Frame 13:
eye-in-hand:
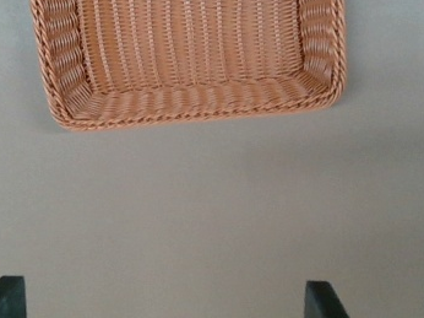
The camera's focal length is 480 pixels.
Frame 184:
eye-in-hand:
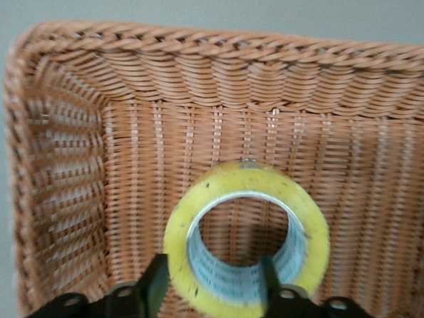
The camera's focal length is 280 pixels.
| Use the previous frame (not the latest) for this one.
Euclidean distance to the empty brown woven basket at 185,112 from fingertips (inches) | 16 |
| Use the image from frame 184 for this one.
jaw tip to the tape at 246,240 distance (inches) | 3 |
